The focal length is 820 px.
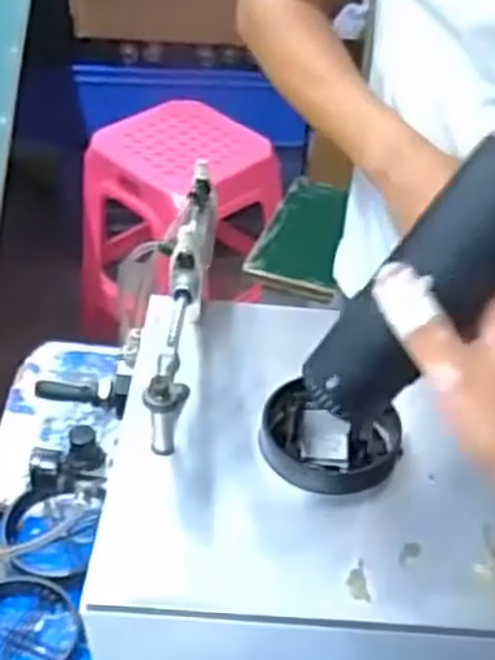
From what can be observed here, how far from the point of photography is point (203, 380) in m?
0.642

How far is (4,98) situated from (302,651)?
3.150ft

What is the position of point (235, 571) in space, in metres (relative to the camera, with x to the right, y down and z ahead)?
(-0.008, 0.158, 0.518)

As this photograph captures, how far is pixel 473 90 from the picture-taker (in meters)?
0.755

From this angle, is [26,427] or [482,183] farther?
[26,427]

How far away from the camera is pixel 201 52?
6.635ft

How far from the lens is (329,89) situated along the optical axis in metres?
0.761

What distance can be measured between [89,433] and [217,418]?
0.308 feet

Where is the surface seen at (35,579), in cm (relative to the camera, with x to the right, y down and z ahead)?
(-17.7, 20.9, 66.7)

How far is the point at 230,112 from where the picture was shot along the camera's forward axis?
203.3 cm

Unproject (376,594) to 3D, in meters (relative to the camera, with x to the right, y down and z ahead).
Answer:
(0.082, 0.167, 0.495)

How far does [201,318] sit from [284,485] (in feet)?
0.613

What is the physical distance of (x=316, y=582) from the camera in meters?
0.508

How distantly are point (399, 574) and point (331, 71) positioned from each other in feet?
1.491

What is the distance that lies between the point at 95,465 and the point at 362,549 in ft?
0.703

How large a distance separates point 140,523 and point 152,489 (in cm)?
3.0

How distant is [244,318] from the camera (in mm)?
684

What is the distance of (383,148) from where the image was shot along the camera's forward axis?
2.347ft

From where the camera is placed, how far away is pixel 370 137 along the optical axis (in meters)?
0.724
